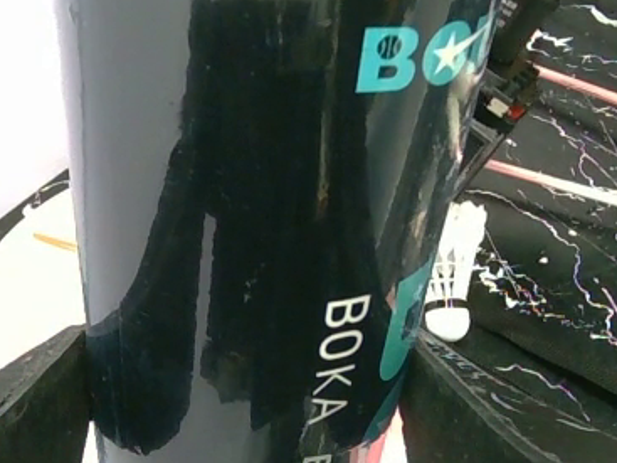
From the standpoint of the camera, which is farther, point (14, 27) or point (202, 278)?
point (14, 27)

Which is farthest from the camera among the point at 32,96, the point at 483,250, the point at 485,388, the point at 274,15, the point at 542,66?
the point at 32,96

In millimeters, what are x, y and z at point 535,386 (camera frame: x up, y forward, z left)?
(-90, 389, -132)

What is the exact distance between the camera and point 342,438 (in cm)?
12.2

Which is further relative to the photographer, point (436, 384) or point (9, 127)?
point (9, 127)

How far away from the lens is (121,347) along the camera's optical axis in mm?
113

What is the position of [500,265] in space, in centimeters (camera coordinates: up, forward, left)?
(-2.3, 44.3, -12.5)

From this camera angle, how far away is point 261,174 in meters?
0.092

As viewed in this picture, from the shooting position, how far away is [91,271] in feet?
0.371

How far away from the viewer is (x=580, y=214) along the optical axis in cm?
44.6

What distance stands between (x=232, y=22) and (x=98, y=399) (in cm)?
8.0

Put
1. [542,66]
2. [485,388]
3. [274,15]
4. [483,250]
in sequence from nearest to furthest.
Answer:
1. [274,15]
2. [485,388]
3. [483,250]
4. [542,66]

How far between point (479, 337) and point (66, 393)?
33.6cm

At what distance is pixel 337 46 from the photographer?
8.5 centimetres

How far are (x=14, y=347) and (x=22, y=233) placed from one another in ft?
0.409

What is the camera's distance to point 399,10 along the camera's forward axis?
0.085 metres

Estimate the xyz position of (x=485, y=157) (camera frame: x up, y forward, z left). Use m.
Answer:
(0.041, 0.379, -0.098)

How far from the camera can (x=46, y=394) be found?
0.109 metres

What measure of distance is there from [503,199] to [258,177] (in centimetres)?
40.8

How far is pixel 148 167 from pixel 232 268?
0.019 metres

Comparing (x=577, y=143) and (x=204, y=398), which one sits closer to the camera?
(x=204, y=398)

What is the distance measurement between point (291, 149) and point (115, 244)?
3.5cm

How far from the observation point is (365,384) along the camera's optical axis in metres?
0.118
